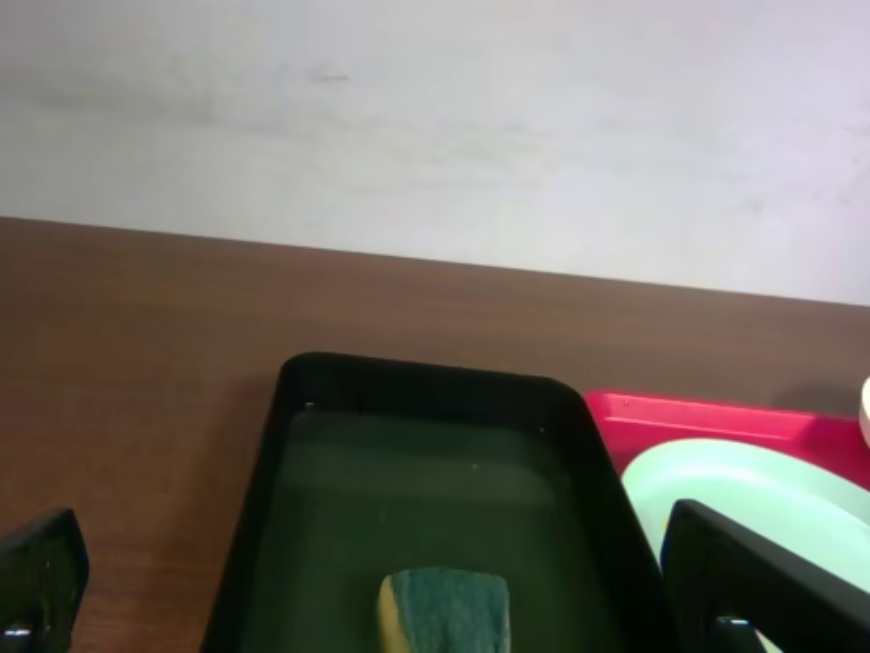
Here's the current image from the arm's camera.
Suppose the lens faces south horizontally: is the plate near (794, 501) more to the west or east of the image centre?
west
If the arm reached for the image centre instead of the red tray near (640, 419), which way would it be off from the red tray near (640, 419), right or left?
left
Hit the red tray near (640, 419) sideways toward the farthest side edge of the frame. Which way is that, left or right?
left
